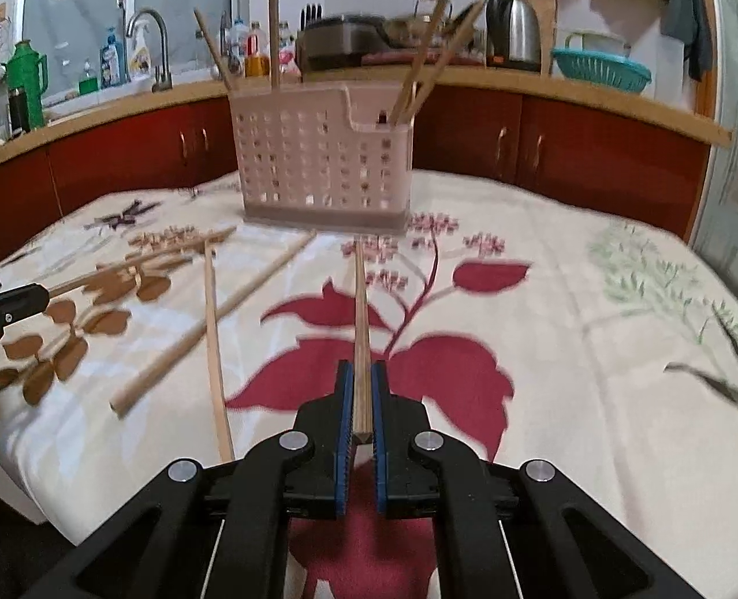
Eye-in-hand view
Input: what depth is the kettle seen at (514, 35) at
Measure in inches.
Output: 24.5 in.
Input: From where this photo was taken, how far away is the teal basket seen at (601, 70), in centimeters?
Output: 60.6 cm.
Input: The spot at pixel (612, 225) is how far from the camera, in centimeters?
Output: 38.8 cm.
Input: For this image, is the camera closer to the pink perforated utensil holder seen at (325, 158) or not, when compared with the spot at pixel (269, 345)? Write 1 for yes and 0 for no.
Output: 0
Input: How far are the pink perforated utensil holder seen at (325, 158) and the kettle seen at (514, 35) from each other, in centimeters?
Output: 70.2 cm.
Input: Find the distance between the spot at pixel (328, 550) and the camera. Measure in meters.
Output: 0.114 m.
